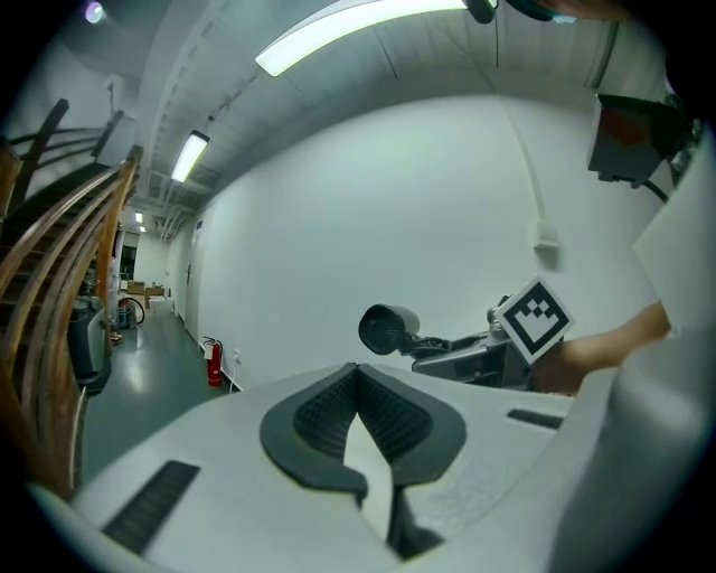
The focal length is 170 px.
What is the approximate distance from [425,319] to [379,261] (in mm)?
282

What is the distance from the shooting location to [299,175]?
3.141 ft

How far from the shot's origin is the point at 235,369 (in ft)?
3.724

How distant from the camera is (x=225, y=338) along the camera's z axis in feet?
4.012

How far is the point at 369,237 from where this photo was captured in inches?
27.33

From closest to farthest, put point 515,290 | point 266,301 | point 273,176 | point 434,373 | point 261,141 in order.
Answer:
point 434,373 → point 515,290 → point 266,301 → point 273,176 → point 261,141

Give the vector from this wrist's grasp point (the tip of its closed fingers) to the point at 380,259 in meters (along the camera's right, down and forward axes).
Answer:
(0.084, -0.156, 0.554)

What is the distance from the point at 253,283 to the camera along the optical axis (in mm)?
1053

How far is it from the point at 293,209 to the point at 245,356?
1.085m

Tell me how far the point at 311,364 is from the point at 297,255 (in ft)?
1.875

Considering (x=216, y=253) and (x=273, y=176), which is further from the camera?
(x=216, y=253)

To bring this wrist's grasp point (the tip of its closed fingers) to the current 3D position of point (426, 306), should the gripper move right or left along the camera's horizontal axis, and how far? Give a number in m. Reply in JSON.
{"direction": "right", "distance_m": 0.236}

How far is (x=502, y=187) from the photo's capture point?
46.6 centimetres

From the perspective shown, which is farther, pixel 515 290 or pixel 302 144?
pixel 302 144

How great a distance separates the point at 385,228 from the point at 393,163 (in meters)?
0.333

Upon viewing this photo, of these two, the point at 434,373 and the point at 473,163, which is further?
the point at 473,163

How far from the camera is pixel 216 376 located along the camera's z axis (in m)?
1.144

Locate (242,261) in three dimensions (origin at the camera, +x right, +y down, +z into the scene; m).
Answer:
(-0.898, -0.183, 1.159)

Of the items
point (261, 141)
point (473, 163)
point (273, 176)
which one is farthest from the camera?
point (261, 141)

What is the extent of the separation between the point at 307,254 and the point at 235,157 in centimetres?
202.2

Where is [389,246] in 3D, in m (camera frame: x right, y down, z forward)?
(0.127, -0.151, 0.652)

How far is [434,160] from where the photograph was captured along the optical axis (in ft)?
1.936

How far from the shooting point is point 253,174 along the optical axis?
1.276m

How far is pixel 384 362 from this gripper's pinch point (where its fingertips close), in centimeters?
56.4

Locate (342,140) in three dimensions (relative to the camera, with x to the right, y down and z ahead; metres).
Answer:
(-0.089, -0.865, 0.827)

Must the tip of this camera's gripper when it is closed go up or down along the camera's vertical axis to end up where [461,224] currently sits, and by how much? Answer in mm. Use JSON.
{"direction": "up", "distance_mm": 272}

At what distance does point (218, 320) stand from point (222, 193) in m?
1.577
